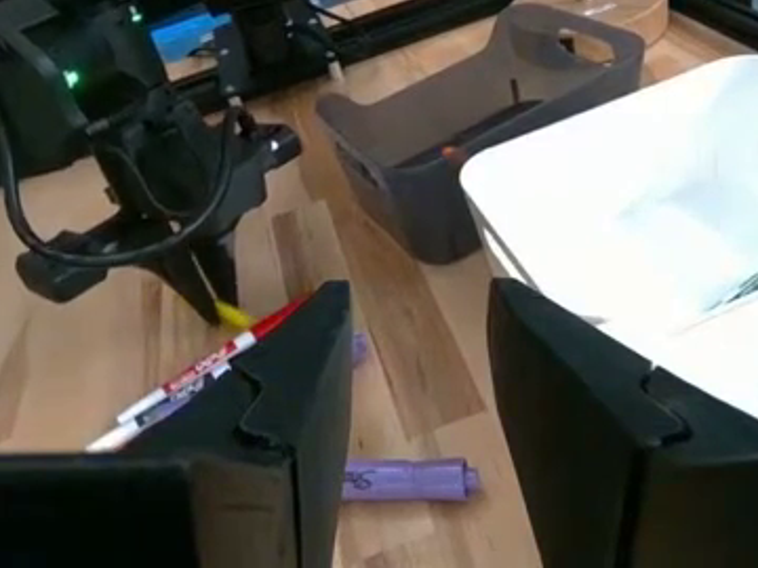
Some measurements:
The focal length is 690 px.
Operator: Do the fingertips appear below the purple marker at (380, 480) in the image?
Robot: Nope
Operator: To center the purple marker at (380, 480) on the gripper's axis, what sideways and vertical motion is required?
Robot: 0.3cm to the left, 17.9cm down
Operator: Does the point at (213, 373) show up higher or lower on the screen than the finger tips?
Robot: Lower
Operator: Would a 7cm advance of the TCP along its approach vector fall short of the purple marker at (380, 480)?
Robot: Yep
